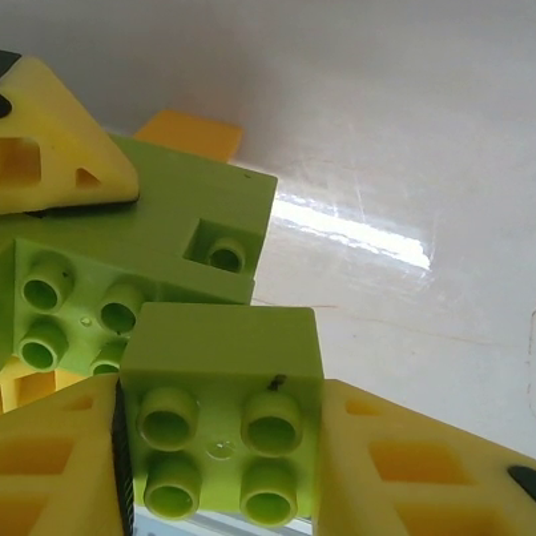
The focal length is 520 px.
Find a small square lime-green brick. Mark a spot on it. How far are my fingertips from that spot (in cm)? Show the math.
Where the fingertips would meet: at (220, 403), depth ≈ 9.4 cm
Small square lime-green brick: at (222, 382), depth ≈ 8.0 cm
Ahead = object depth - fingertip depth = 8.0 - 9.4 = -1.4 cm
Right of the fingertips ≈ 0.0 cm
Down from the fingertips ≈ -0.8 cm
Total distance = √(ahead² + right² + down²) = √((-1.4)² + 0.0² + (-0.8)²) = 1.6 cm
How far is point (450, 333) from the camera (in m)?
0.21
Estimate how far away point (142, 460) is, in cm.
8.5
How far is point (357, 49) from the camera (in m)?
0.17
